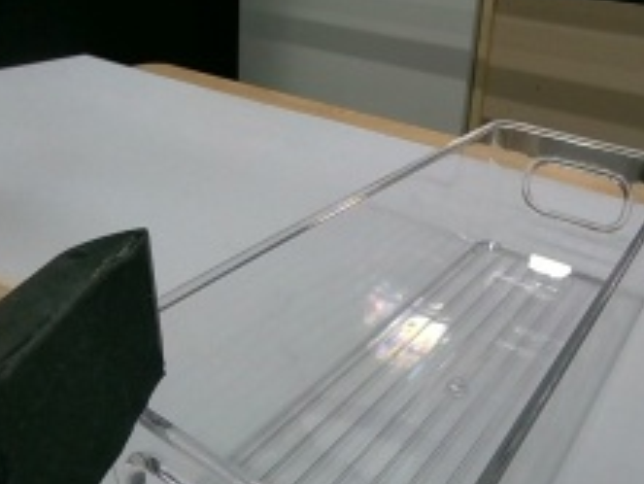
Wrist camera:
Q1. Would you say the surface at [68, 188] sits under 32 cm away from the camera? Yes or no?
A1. No

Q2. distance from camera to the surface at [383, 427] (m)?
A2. 0.234

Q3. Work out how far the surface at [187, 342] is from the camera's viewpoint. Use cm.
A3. 19.0

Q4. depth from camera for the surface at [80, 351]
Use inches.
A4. 3.1

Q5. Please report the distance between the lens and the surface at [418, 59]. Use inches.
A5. 63.0

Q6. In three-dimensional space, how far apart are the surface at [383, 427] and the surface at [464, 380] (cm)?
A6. 4.4

